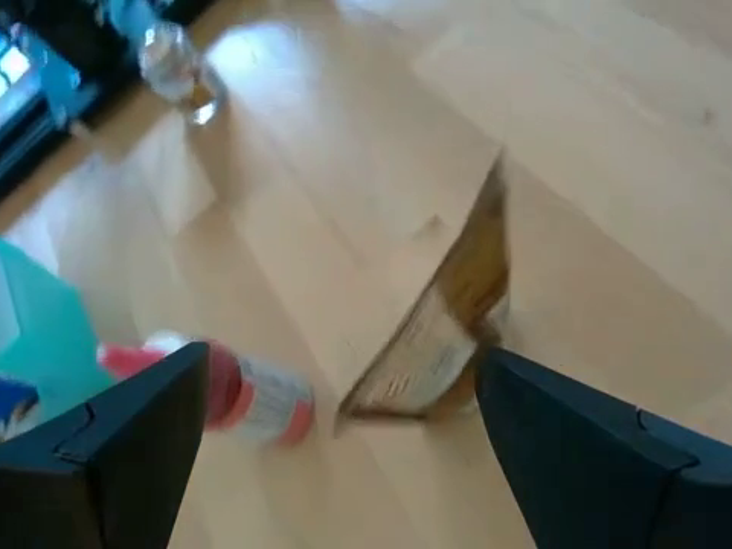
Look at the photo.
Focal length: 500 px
> If the small bottle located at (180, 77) stays put, does the brown packet need a nudge closer to the camera or farther from the camera to meet it?
farther
> The camera is staying still. Which way should the small bottle move so it's centred from side to side in the photo?
right
> Toward which side of the frame must the small bottle be moved to get to the brown packet? Say left or right.
right
> For reaching the brown packet, does the small bottle go up or down in the picture?
down
> Is the small bottle over 63 mm wide?
no
